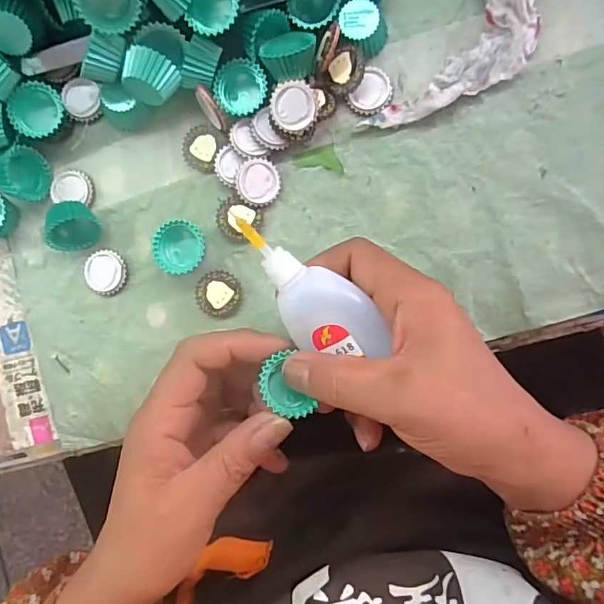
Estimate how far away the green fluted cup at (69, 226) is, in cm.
30.5
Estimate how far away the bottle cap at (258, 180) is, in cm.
29.8
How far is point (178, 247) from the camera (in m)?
0.295
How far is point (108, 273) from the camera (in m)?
0.310
